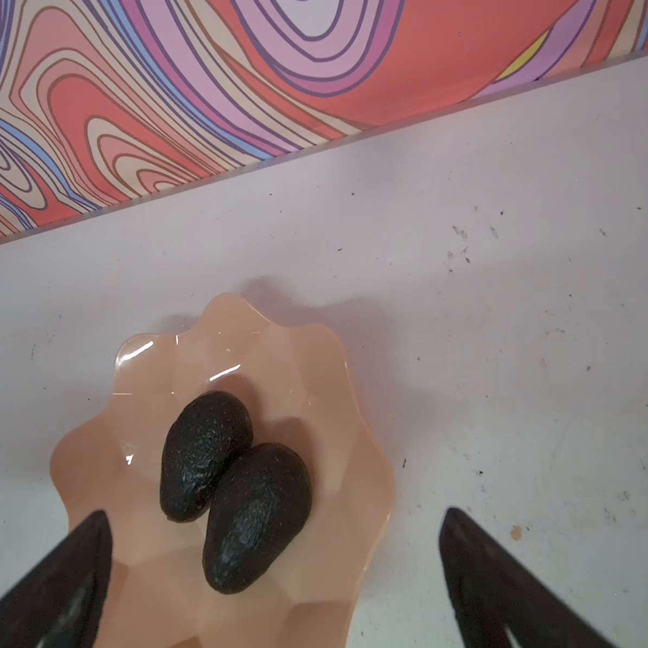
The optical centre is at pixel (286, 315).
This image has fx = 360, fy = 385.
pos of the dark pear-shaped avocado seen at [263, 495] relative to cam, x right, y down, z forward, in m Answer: (-0.004, 0.101, 0.225)
